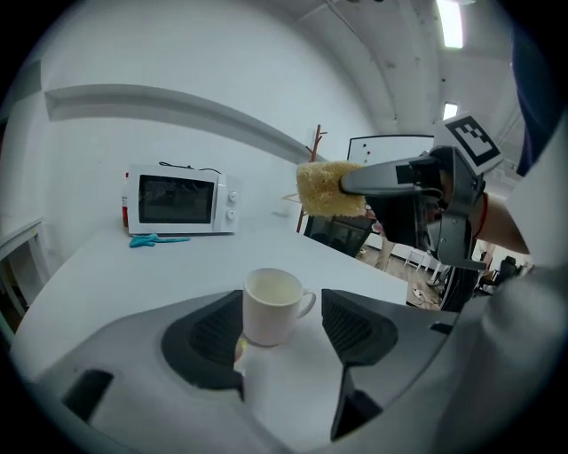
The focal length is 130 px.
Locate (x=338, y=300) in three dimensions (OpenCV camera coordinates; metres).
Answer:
(0.034, 0.047, 0.074)

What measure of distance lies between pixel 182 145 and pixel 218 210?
2.006 feet

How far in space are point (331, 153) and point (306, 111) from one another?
0.56m

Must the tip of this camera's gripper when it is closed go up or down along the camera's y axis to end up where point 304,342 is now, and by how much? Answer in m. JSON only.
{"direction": "down", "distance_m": 0.129}

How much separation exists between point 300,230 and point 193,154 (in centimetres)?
117.3

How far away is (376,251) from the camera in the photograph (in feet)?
9.73

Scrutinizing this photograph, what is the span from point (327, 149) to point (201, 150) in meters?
1.23

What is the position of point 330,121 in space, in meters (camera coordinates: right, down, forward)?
(0.531, -1.190, 1.241)

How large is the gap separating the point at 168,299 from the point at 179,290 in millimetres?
31

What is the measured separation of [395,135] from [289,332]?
57.71 inches

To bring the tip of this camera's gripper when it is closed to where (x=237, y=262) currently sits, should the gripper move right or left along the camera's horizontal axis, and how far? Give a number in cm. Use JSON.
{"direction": "left", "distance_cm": 14.3}

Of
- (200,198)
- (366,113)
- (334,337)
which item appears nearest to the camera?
(334,337)

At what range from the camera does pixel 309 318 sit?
218mm

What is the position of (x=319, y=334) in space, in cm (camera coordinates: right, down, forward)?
(6.1, 18.4, 18.4)

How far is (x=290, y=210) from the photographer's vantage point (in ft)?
4.61

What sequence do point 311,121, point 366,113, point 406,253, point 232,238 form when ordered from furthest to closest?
1. point 406,253
2. point 366,113
3. point 311,121
4. point 232,238

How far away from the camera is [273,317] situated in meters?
0.14

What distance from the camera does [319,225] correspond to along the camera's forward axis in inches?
39.89

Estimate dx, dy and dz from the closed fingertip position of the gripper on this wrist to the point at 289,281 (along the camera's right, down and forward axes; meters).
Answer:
(0.000, 0.024, 0.067)

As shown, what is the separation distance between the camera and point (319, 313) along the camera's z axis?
233 millimetres

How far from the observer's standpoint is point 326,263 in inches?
18.30

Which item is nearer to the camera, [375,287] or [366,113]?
[375,287]

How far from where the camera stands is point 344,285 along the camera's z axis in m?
0.34

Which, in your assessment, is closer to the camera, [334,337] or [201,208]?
[334,337]

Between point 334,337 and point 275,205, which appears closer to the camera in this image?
point 334,337

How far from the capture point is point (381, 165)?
4.02 inches

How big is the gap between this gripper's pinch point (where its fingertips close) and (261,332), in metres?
0.10
